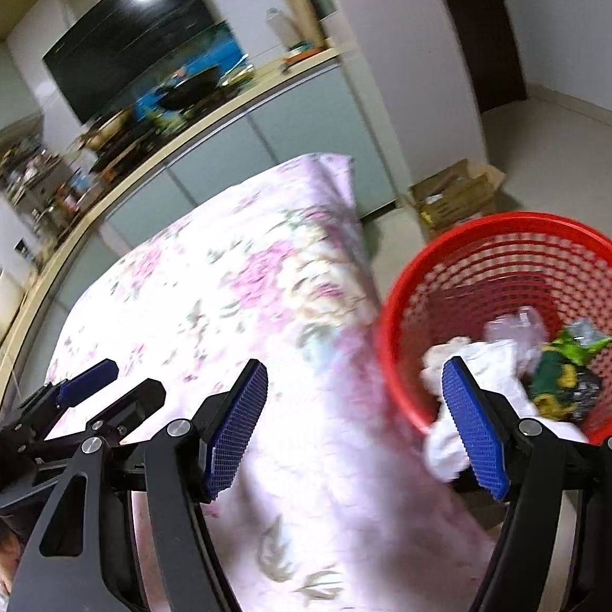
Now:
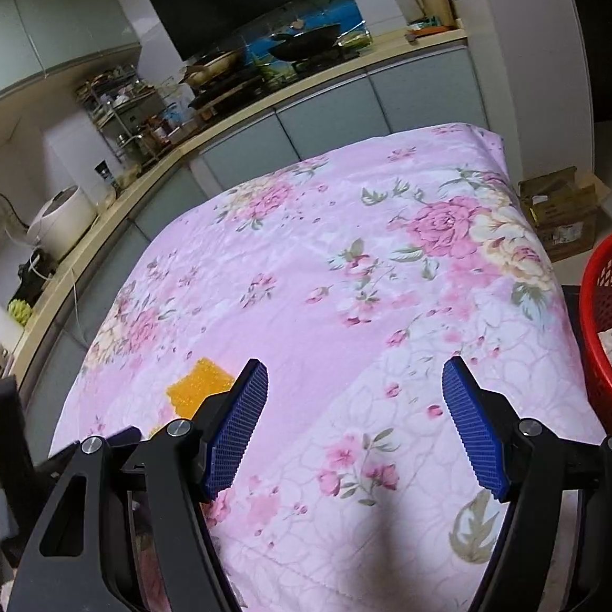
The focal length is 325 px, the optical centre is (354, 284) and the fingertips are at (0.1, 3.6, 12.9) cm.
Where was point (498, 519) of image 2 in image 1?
[294, 541]
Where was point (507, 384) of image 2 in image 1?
[285, 426]
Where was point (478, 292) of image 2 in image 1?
[272, 340]
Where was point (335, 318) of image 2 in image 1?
[178, 378]
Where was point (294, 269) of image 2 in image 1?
[157, 335]
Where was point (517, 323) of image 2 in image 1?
[296, 367]
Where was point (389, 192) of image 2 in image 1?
[227, 247]
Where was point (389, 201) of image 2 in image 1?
[226, 256]
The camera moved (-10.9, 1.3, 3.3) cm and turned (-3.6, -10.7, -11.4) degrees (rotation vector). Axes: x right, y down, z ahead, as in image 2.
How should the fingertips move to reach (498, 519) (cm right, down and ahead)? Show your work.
Match in image 1: (294, 541)
Lens distortion: too large to triangulate
Depth by eye ≈ 11.7 cm
Right of the camera ≈ 7.1 cm
Down from the camera ≈ 11.6 cm
From the fingertips = (right, down, depth) - fingertips = (7.1, 11.6, 11.7) - (0.1, 3.6, 12.9) = (7.0, 8.0, -1.2) cm
Between the fingers? no
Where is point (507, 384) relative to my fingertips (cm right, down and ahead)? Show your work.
Match in image 1: (285, 426)
Lens distortion: too large to triangulate
Depth by eye ≈ 16.4 cm
Right of the camera ≈ 8.7 cm
Down from the camera ≈ 5.7 cm
From the fingertips = (right, down, depth) - fingertips = (8.7, 5.7, 16.4) - (0.1, 3.6, 12.9) = (8.6, 2.1, 3.5) cm
Between the fingers? no
